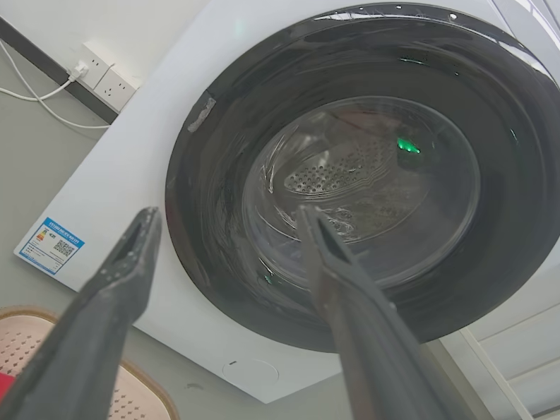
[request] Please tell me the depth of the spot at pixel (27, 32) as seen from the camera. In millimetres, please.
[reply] I'd say 896 millimetres.
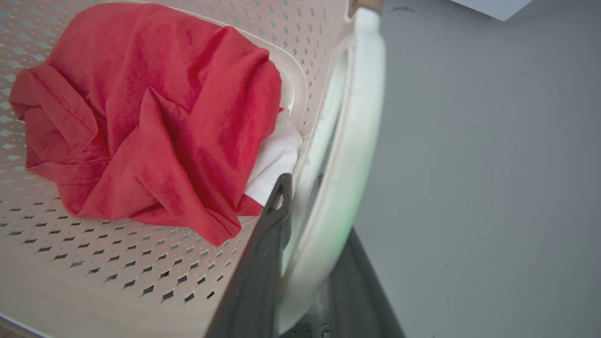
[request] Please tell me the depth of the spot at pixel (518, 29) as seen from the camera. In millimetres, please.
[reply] I'd say 425 millimetres.
